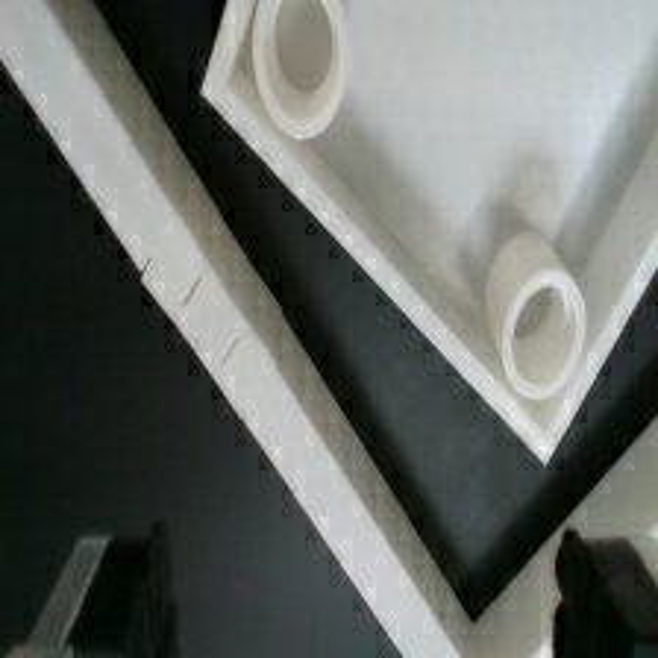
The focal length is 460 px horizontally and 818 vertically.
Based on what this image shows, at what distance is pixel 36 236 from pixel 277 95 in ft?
0.38

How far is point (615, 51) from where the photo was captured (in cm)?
18.6

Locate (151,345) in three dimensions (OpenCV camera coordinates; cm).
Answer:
(-8.4, 0.6, 21.4)

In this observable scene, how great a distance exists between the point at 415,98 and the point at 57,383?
178 mm

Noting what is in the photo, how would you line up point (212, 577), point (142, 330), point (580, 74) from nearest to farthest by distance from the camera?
point (580, 74) < point (142, 330) < point (212, 577)

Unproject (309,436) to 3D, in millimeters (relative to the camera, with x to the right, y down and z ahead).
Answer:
(-10, 27, 198)

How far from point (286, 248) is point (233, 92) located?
0.171ft

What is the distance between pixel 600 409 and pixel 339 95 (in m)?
0.16

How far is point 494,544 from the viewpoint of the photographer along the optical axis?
0.803 feet

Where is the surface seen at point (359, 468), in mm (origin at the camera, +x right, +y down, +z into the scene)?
(12, 38, 218)

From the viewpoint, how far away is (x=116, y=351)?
214mm

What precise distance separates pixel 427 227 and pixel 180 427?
0.420 feet

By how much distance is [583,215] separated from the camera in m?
0.20

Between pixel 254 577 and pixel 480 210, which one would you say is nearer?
pixel 480 210

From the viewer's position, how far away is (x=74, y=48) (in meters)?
0.16

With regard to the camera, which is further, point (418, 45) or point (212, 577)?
point (212, 577)

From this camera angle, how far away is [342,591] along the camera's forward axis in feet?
0.83

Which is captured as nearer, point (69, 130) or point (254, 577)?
point (69, 130)

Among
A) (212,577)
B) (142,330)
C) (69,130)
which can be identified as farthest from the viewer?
(212,577)

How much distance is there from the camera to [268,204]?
199 mm

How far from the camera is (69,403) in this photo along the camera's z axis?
220mm

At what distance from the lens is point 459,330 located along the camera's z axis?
19.4cm

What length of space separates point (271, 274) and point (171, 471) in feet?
0.26
